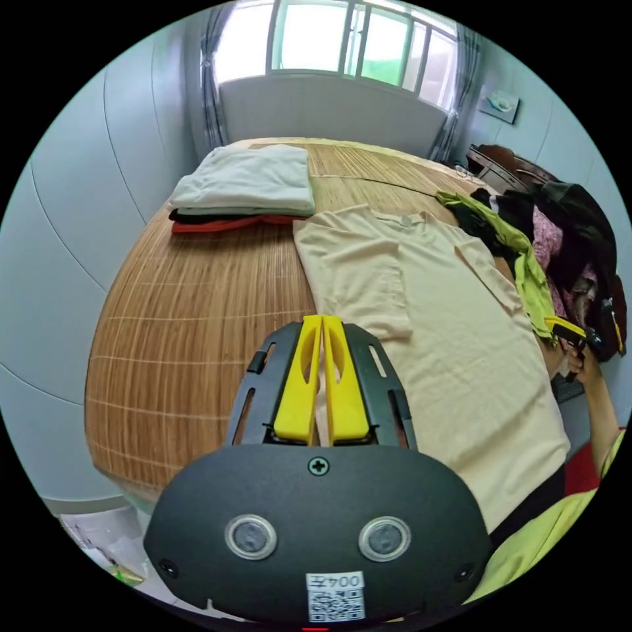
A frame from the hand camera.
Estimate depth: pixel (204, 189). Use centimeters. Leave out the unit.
32.5
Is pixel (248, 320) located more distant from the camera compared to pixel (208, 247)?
no
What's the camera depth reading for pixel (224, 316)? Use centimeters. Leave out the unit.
28.7
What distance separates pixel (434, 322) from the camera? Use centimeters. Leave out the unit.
31.5
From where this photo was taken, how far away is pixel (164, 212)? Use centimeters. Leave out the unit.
37.2
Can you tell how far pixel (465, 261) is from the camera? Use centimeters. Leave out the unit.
41.6
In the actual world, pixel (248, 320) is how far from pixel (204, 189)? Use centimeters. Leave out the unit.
35.1
